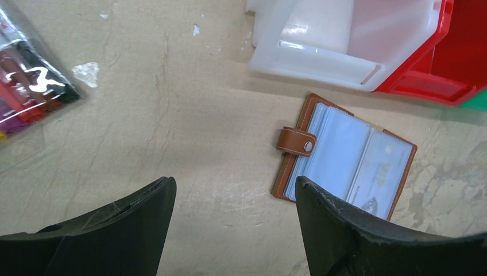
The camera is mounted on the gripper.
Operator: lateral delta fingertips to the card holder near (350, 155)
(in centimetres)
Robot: Right 11.1 centimetres.
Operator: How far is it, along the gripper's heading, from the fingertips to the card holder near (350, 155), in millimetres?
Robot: 73 millimetres.
